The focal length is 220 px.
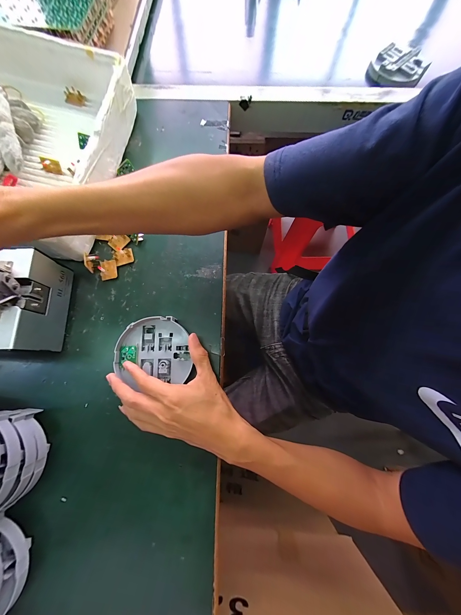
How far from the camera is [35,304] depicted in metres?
0.265

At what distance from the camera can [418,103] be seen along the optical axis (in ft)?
0.529

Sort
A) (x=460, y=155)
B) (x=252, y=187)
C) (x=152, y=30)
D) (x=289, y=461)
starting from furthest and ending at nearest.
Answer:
(x=152, y=30), (x=289, y=461), (x=252, y=187), (x=460, y=155)

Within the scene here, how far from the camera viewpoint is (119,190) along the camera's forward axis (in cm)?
19.2

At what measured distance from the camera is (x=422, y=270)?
0.199 meters

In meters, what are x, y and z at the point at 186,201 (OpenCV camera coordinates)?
(-0.045, -0.107, 0.220)

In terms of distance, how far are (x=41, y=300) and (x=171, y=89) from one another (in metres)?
0.461

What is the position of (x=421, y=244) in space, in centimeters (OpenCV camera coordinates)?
(17.2, -5.7, 19.5)

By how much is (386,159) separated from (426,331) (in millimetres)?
159

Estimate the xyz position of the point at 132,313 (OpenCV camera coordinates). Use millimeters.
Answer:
(-148, 8, 326)

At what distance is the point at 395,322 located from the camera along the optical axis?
0.797 ft

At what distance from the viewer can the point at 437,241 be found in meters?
0.183

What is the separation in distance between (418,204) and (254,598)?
55.9 centimetres

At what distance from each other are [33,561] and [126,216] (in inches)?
16.00

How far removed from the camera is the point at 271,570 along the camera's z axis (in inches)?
14.57

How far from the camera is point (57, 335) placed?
0.303 metres

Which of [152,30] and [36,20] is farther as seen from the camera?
[152,30]

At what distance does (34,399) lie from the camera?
29.7 centimetres

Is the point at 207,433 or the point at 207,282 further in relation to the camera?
the point at 207,282

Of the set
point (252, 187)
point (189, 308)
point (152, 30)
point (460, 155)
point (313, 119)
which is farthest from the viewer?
point (152, 30)

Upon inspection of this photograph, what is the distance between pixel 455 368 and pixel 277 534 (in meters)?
0.503

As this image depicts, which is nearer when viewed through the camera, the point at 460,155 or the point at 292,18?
the point at 460,155

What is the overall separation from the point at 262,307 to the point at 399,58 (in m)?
0.573
